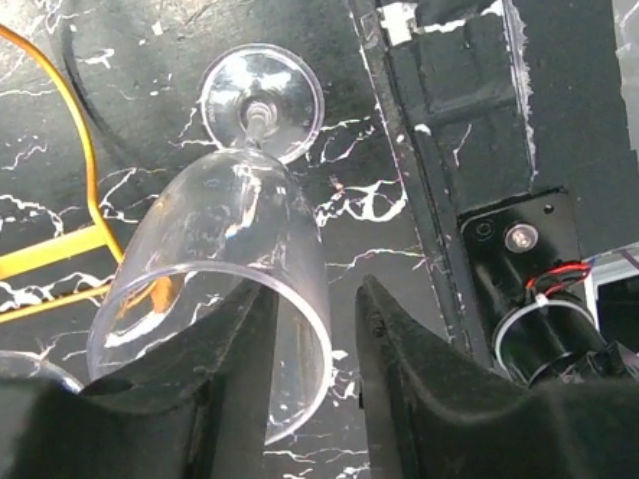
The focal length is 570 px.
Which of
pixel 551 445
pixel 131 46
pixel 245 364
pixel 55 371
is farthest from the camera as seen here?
pixel 55 371

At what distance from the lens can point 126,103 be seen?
30.3cm

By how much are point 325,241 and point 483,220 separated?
99 mm

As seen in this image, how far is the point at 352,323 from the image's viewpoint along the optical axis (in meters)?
0.379

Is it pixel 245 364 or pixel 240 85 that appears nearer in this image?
pixel 245 364

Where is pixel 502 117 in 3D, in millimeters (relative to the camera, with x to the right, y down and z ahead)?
(104, -69, 317)

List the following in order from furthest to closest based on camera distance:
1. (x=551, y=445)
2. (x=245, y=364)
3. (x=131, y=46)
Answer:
(x=131, y=46) → (x=245, y=364) → (x=551, y=445)

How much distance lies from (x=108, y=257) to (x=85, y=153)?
71 millimetres

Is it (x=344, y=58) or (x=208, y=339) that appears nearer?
(x=208, y=339)

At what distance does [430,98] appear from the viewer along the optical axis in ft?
1.020

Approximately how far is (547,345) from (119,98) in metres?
0.276

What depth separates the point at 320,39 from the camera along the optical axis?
0.291 metres

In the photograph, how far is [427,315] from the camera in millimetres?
377

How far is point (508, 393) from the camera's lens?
0.248 ft

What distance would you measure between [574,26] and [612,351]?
170 mm

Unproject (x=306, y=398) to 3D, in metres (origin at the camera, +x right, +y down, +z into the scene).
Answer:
(-0.003, 0.038, 0.138)

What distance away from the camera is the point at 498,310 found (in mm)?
370

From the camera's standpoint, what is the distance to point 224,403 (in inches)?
2.71

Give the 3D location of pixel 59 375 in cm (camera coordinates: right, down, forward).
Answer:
(-17.7, 9.3, 38.9)

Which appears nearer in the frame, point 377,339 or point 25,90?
point 377,339

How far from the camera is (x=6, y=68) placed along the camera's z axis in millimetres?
291

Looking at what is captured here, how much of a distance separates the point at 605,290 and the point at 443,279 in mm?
111

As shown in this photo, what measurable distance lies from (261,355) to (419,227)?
0.254 m
